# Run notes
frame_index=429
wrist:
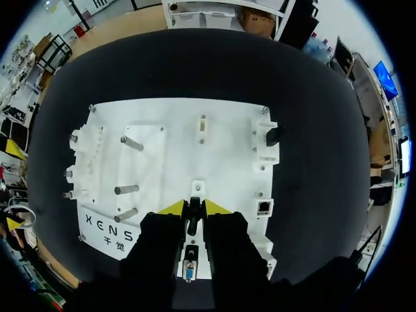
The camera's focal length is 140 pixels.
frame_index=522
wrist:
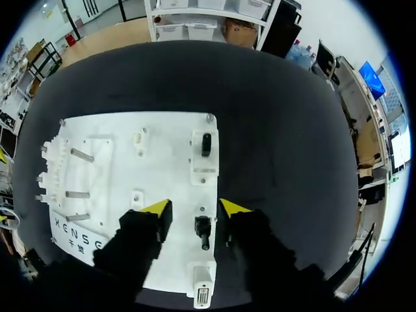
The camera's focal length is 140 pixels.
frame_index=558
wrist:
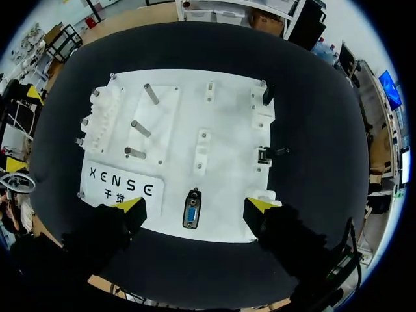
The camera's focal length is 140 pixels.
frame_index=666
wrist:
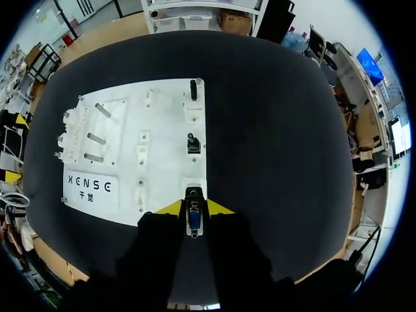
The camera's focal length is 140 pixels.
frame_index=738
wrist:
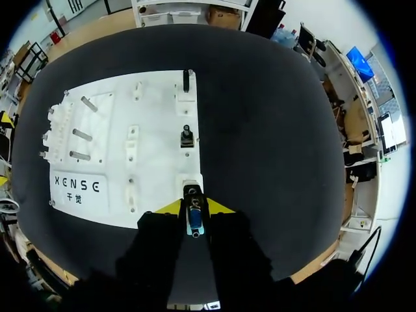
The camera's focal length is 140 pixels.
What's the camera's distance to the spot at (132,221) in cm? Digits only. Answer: 15.7
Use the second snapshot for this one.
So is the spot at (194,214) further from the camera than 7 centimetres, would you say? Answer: yes
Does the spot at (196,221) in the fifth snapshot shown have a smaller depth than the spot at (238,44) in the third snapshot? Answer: yes
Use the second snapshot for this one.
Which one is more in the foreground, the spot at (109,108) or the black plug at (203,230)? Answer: black plug at (203,230)
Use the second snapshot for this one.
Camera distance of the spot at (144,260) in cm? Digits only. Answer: 4.9
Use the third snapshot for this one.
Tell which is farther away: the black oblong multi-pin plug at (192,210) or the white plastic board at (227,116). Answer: white plastic board
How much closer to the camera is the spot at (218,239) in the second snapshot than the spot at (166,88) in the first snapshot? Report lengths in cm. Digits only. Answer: 4.6
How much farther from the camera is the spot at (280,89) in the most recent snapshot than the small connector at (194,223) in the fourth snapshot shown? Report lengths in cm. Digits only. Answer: 14.4
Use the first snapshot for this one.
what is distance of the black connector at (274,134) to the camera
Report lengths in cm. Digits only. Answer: 12.1
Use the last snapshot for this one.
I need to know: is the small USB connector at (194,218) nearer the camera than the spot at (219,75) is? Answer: yes
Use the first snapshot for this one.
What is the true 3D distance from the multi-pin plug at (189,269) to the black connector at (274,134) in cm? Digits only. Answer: 15.8
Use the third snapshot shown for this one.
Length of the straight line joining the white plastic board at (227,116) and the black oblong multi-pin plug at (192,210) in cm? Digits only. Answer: 12.7
